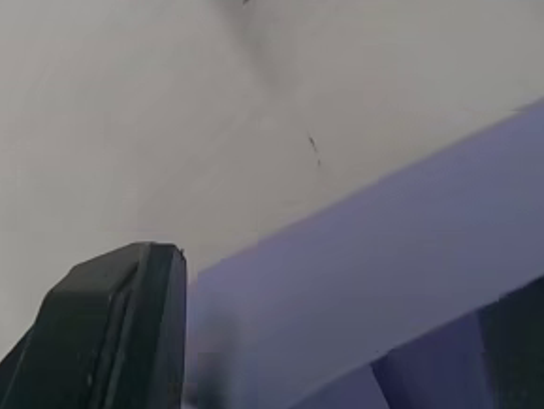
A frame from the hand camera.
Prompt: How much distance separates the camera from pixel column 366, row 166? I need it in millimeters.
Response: 154 mm

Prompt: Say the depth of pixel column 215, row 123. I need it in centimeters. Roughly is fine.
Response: 18 cm

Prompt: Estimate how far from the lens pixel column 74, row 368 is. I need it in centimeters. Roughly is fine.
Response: 6 cm

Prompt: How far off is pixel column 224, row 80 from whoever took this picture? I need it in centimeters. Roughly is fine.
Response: 19 cm

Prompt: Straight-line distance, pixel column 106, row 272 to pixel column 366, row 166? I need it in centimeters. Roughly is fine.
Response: 8 cm

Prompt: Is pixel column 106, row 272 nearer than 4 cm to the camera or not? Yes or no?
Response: no

